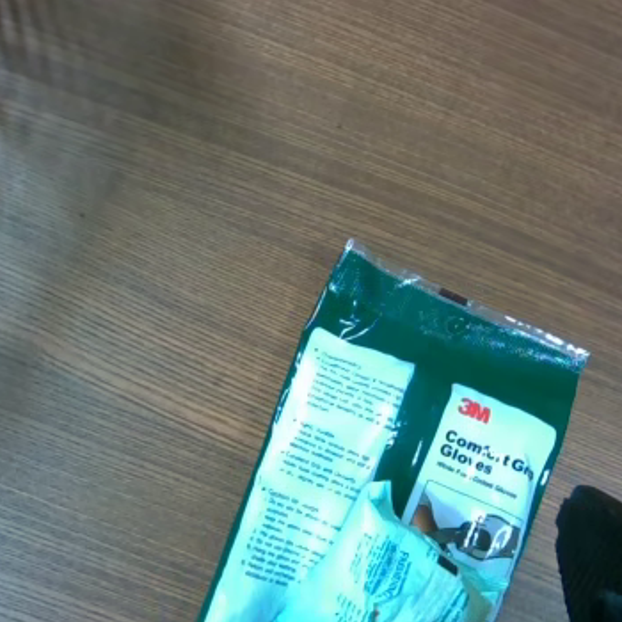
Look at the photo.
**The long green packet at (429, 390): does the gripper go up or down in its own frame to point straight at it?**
down

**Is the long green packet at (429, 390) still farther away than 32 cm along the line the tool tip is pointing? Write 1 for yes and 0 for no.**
0

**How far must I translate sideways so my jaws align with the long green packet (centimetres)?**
right 8 cm

